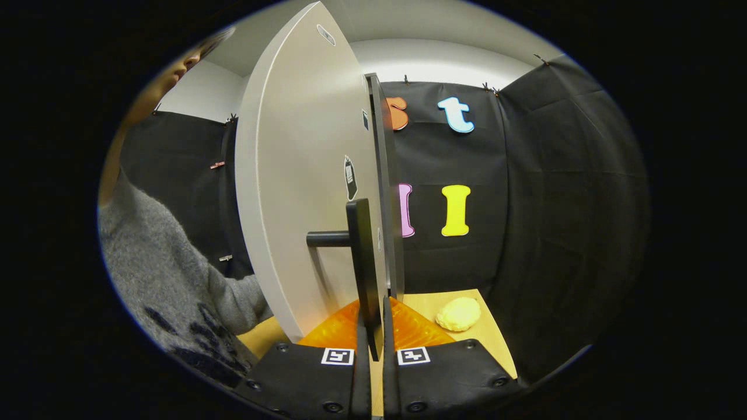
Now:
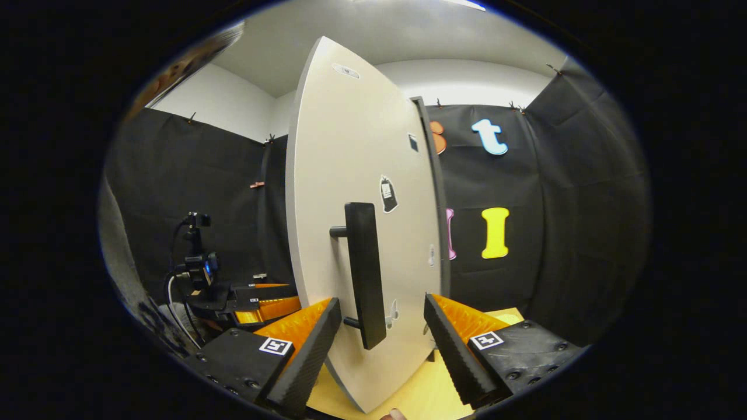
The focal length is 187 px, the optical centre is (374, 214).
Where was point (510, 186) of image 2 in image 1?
[474, 165]
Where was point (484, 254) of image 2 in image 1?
[444, 232]
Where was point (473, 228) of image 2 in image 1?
[432, 205]
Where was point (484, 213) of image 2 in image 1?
[444, 190]
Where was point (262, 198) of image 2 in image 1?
[223, 178]
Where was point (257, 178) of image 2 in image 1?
[217, 158]
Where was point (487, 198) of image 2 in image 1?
[448, 175]
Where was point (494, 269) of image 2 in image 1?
[453, 247]
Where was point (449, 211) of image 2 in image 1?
[407, 187]
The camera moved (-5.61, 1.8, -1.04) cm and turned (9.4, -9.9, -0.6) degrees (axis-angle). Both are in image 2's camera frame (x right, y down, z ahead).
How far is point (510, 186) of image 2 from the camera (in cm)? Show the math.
Same point in image 1: (474, 165)
Lens distortion: too large to triangulate
Depth by eye ≈ 76.1 cm
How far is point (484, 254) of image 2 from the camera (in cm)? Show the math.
Same point in image 1: (444, 232)
Lens distortion: too large to triangulate
Depth by eye ≈ 79.1 cm
